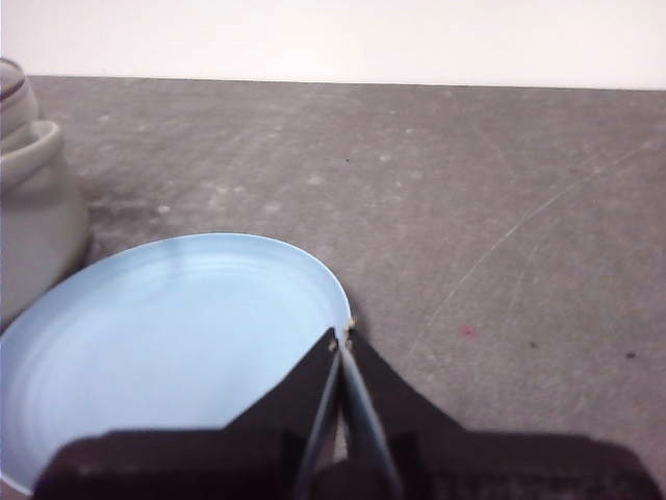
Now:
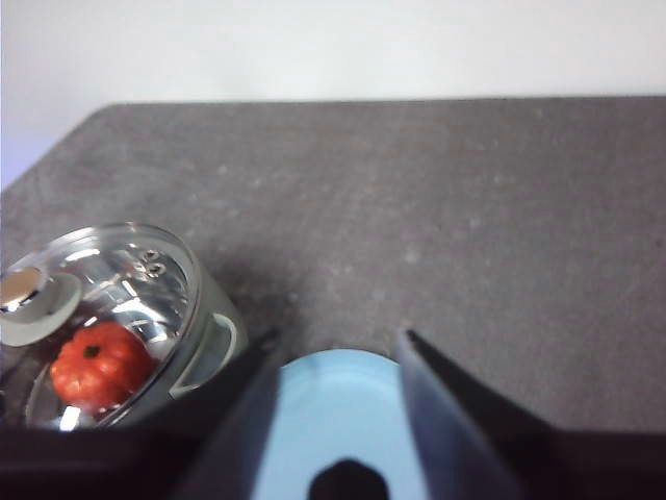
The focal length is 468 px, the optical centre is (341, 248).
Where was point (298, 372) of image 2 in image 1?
[151, 258]
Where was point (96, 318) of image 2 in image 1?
out of view
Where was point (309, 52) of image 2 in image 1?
[222, 24]
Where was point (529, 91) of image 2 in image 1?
[438, 80]
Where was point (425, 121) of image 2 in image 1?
[337, 95]
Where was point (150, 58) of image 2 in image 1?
[45, 23]
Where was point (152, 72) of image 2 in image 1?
[45, 39]
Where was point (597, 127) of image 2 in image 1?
[504, 103]
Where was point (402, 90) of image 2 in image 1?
[315, 73]
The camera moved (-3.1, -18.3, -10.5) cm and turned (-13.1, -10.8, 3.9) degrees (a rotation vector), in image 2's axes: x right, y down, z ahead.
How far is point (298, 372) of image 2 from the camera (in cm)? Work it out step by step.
Match in image 1: (151, 258)
Lens distortion: small
Corrected for the turn = (151, 258) rotated by (13.1, 10.8, -3.9) degrees = (243, 161)
Parallax in y = 161 - 372 = -211 px
Pixels from centre = 161 - 248 = -87 px
Depth = (focal length · move down - pixels from centre · move ahead) / parallax = (468 · (-18.3) - (-87) · (-10.5)) / (-211) = (-8564.4 - 913.5) / (-211) = -9477.9 / (-211) = 44.9 cm
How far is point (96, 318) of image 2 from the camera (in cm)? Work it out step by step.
Match in image 1: out of view, so can't triangulate
Estimated depth ≈ 48.7 cm
